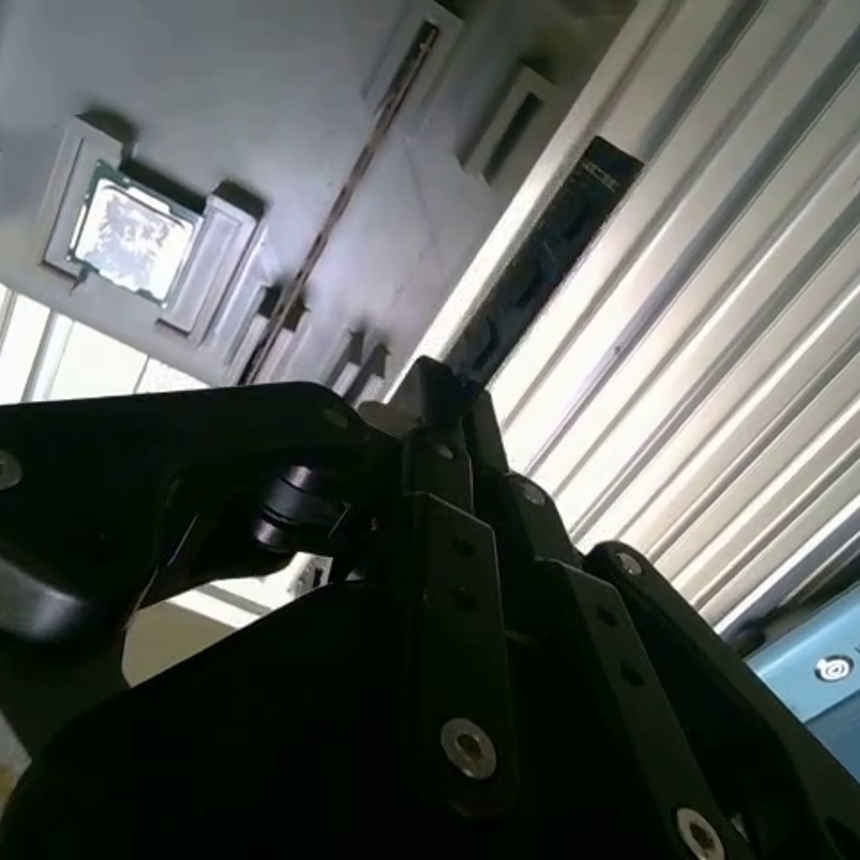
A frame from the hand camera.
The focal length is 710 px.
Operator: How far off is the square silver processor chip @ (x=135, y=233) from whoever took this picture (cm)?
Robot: 23.7 centimetres from the camera.
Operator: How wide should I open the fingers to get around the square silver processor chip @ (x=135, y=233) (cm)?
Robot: About 3.6 centimetres, judging by the image.
